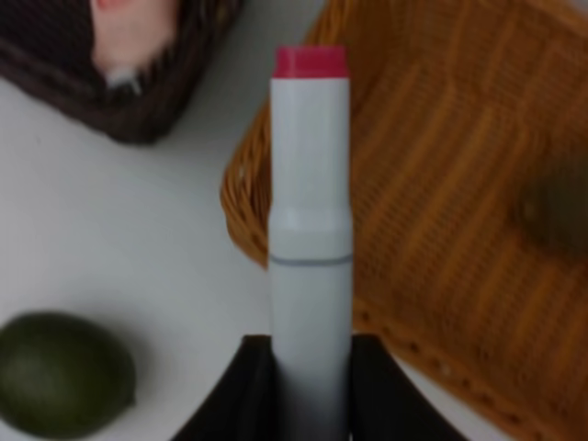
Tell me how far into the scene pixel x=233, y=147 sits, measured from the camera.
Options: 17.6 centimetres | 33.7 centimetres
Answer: 33.7 centimetres
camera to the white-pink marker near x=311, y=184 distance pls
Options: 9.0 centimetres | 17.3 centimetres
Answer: 9.0 centimetres
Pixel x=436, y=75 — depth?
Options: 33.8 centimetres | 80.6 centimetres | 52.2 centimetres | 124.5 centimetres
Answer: 33.8 centimetres
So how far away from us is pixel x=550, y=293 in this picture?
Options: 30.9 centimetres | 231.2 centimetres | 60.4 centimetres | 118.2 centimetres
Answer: 30.9 centimetres
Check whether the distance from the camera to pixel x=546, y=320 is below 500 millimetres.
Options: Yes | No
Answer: Yes
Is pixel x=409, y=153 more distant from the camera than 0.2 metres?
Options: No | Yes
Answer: Yes
